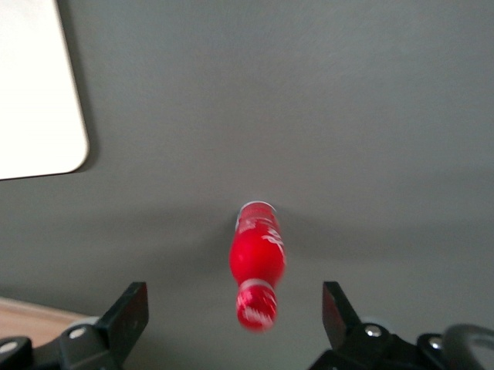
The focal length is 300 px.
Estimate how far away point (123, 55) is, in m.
0.324
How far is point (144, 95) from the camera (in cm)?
33.3
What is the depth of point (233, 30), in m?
0.319
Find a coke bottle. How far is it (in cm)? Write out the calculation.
Pixel: (256, 263)
Edges: (229, 266), (285, 266)
Size in pixels = 285 - 229 = 56 px
True size ~ 4.4 cm
Depth = focal length * true size / size in pixels = 300 * 4.4 / 56 = 23.6 cm
